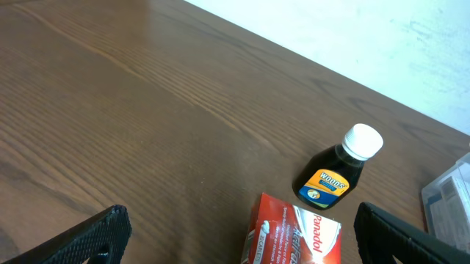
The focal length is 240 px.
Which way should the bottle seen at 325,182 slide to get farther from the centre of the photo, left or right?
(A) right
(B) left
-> (A) right
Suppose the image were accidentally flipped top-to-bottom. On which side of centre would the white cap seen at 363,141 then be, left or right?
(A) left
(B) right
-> (B) right
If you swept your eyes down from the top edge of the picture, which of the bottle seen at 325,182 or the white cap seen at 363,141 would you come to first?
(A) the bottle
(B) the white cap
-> (B) the white cap
